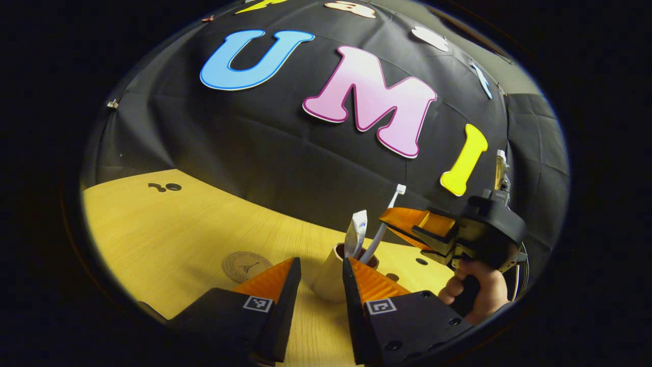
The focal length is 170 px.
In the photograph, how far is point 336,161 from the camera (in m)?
0.429

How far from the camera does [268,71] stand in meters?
0.313

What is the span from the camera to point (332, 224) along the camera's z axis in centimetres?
52.4

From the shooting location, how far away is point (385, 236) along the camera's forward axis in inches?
21.48

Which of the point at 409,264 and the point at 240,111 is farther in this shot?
the point at 409,264

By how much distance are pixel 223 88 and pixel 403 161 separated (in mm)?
573

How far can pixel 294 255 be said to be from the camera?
1.034ft

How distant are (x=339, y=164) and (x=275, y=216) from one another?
25.6cm

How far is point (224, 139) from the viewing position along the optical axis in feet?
1.271

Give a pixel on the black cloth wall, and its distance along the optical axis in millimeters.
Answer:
(285,153), 416 millimeters

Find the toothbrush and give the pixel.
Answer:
[376,241]

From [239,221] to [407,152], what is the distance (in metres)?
0.496

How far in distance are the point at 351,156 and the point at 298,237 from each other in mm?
279

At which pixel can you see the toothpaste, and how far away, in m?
(355, 233), 0.227 m

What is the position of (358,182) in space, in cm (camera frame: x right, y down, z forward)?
(9.4, -1.7, 45.8)

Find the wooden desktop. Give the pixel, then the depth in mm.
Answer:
[193, 229], 228 mm

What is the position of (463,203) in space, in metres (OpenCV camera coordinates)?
(0.585, 0.076, 0.506)

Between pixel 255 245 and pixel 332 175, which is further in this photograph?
pixel 332 175

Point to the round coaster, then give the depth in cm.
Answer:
(245, 265), 21.9 cm

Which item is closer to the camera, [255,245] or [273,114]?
[255,245]

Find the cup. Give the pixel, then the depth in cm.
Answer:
[331, 275], 21.1 cm

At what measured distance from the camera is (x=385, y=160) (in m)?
0.432

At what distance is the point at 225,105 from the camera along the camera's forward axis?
0.338 meters
